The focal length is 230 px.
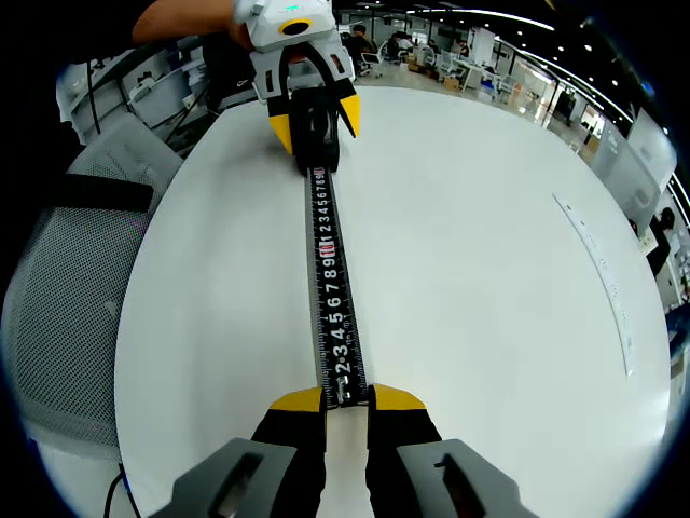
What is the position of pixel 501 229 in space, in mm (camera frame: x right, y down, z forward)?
(156, -47, 192)

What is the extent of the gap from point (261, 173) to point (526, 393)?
33.3cm

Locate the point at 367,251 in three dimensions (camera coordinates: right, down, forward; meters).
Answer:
(0.014, -0.018, 0.175)

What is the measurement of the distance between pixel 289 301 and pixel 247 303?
0.106ft

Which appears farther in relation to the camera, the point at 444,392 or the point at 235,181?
the point at 235,181

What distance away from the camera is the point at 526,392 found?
0.389 feet

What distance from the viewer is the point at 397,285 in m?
0.162

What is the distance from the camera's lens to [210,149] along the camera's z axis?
274mm

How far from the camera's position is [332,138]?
19.3 centimetres

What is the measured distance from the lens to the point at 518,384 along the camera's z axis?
0.123 metres

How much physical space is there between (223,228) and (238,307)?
0.085 m

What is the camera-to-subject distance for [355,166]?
0.230m

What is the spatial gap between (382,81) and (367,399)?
3.941 meters

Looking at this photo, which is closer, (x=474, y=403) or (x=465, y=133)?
(x=474, y=403)

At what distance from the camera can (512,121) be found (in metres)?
0.403

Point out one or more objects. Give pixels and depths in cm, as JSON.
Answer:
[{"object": "blade", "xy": [329, 290], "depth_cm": 14.6}, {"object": "case", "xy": [314, 127], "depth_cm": 18.2}]

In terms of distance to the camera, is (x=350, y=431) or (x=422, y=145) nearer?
(x=350, y=431)

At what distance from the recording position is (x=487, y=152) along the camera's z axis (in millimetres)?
271
